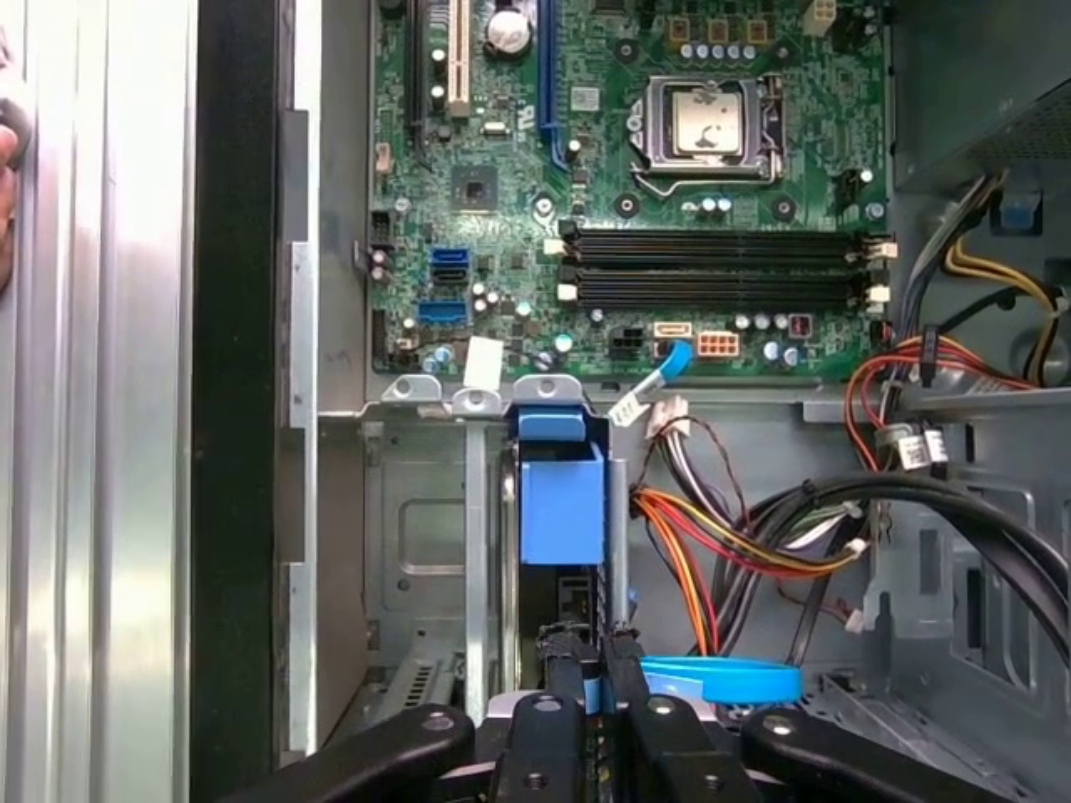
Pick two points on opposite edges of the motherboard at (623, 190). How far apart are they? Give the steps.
True size ≈ 24.7 cm
Edges: (374, 190), (886, 190)
Size in the image = 886 - 374 = 512 px
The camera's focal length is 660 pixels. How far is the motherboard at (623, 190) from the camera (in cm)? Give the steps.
Distance from the camera = focal length · true size / size in the image = 660 · 24.7 / 512 = 31.8 cm
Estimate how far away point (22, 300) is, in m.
0.325
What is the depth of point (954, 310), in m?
0.327
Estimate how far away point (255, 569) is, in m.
0.151
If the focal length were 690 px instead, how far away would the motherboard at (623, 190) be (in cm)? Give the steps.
Distance from the camera = focal length · true size / size in the image = 690 · 24.7 / 512 = 33.3 cm
